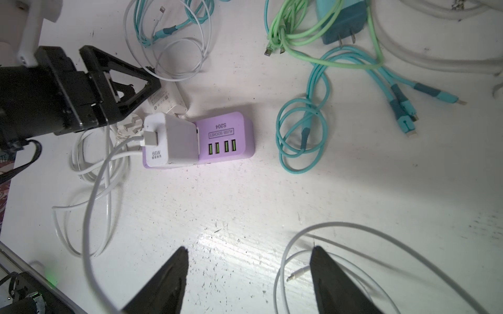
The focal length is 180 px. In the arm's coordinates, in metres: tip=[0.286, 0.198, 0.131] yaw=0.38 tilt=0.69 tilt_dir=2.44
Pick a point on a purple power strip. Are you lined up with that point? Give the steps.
Purple power strip: at (226, 131)
Going straight down, the gripper lands at: (285, 213)
Gap right in the picture ~ -0.061 m
Gap up in the picture ~ 0.089 m
Picture right, in the arm's axes = (cos(yaw), sin(yaw)) = (cos(0.38), sin(0.38)) = (0.929, 0.371)
Picture up, in the arm's axes = (-sin(yaw), cos(yaw)) = (-0.371, 0.929)
Move = gap right * picture right + gap up * picture up = -0.061 * (0.929, 0.371) + 0.089 * (-0.371, 0.929) = (-0.090, 0.060) m
New position = tip + move = (0.286, 0.198) + (-0.090, 0.060) = (0.196, 0.258) m
Distance to move = sqrt((-0.090)**2 + 0.060**2) = 0.108 m
Lined up (within 0.02 m)? 0.108 >= 0.02, so no
